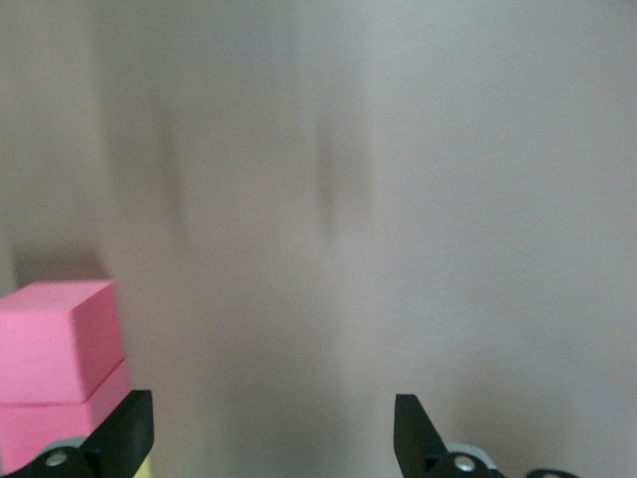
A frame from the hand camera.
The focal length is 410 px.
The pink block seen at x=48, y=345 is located 0.154 m from the end effector's fingertips.
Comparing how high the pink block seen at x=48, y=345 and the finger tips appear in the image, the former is higher.
